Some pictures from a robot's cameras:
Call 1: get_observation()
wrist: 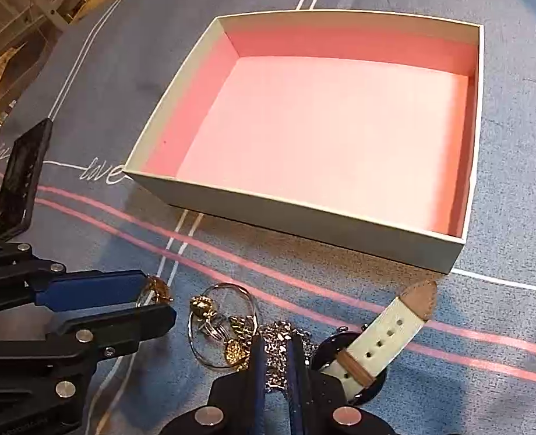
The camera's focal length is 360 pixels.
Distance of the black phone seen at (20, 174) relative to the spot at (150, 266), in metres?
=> 0.257
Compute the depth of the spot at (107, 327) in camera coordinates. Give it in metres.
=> 0.131
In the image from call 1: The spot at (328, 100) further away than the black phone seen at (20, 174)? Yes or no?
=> No.
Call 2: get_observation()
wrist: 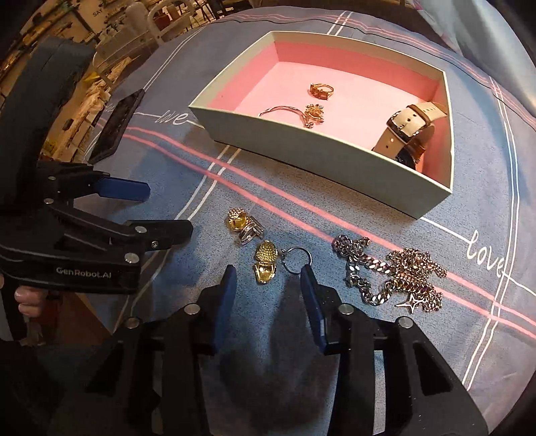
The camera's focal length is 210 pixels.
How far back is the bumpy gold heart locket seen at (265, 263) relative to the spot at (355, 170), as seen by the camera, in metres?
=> 0.022
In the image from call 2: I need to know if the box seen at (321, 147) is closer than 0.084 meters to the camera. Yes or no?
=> No.
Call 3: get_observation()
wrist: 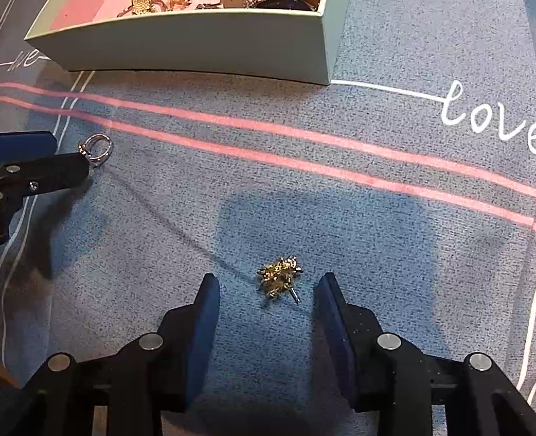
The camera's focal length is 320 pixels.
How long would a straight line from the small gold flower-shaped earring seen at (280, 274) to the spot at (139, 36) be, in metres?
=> 0.132
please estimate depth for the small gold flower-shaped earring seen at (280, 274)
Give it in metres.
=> 0.130
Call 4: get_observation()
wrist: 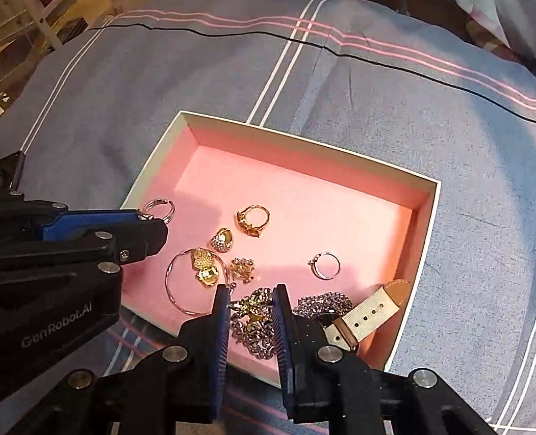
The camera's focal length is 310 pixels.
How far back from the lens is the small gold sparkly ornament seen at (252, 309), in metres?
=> 0.214
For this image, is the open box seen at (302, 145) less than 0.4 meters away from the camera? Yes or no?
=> Yes.
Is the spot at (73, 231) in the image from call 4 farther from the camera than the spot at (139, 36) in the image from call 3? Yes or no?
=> No.
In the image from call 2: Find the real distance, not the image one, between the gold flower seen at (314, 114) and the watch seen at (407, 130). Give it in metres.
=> 0.095
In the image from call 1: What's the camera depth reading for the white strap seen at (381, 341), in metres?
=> 0.126
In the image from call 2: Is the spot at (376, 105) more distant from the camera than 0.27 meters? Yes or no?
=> No.
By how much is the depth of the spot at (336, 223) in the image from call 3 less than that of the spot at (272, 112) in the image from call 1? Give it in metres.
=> 0.126
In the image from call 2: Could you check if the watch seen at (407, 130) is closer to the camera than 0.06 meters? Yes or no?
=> No.
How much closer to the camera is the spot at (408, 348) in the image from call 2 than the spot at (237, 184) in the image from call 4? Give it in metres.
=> 0.203
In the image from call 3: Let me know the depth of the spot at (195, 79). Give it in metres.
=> 0.157
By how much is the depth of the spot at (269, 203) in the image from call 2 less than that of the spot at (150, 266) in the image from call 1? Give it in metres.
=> 0.084
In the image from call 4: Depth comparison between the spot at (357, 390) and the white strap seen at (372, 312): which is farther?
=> white strap seen at (372, 312)
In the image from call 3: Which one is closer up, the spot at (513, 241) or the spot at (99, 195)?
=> spot at (513, 241)
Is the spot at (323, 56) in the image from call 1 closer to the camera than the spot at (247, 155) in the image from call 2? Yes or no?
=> No.
